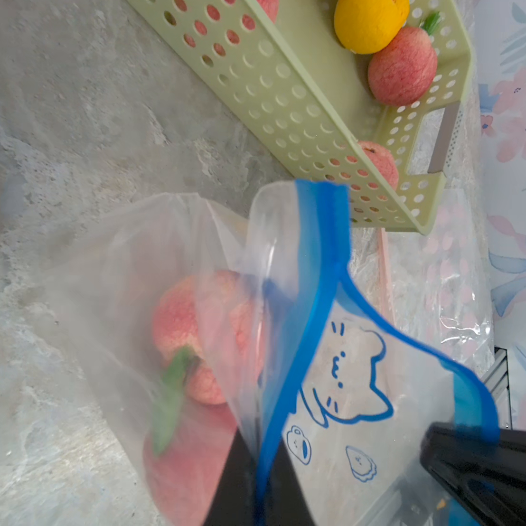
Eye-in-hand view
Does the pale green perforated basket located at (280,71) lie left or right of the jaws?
Pretty sure it's right.
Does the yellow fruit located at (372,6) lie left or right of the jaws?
Pretty sure it's right.
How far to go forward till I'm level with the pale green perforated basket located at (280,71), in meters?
Still 0.148 meters.
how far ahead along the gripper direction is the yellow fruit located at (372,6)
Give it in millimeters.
About 269 millimeters.
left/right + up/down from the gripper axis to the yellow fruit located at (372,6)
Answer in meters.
In the gripper frame, pointing the fingers straight at the yellow fruit located at (372,6) calls for a shift of 0.097 meters right and 0.136 meters up.
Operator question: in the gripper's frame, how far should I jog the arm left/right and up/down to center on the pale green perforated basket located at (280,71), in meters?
Move the gripper 0.012 meters right and 0.089 meters up.
